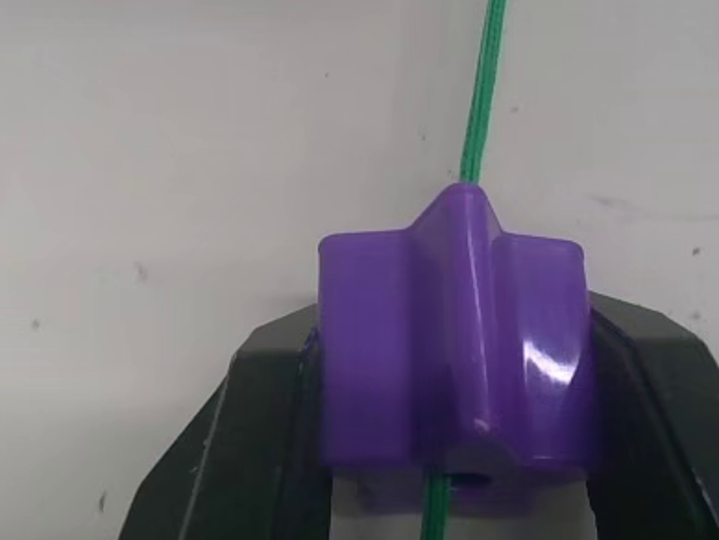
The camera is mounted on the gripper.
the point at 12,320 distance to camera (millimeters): 122
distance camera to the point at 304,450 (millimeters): 71
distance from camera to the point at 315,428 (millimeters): 77
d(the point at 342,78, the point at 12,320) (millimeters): 69
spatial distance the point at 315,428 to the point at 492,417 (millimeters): 19
